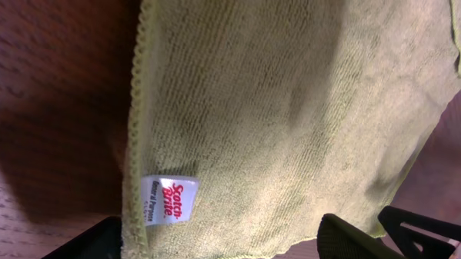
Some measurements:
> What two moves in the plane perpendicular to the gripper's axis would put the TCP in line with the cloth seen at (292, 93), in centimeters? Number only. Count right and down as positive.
3.9, -3.7
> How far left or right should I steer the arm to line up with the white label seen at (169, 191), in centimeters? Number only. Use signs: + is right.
-1.8
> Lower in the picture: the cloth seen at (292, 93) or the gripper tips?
the gripper tips
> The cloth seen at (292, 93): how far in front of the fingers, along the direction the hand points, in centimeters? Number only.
5.3
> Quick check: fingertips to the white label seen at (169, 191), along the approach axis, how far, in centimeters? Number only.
1.1
